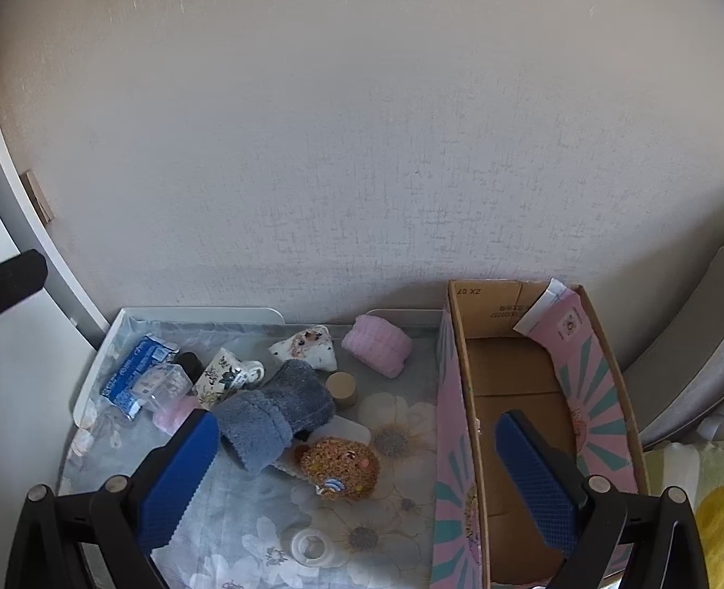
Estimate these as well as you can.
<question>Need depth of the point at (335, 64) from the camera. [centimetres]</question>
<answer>20.9</answer>
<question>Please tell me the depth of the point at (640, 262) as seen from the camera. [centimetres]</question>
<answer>32.2</answer>
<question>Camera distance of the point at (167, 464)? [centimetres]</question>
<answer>7.2</answer>
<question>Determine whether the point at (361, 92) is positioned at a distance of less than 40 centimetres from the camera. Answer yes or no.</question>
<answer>Yes.</answer>
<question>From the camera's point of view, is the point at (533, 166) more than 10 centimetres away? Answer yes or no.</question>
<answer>Yes.</answer>
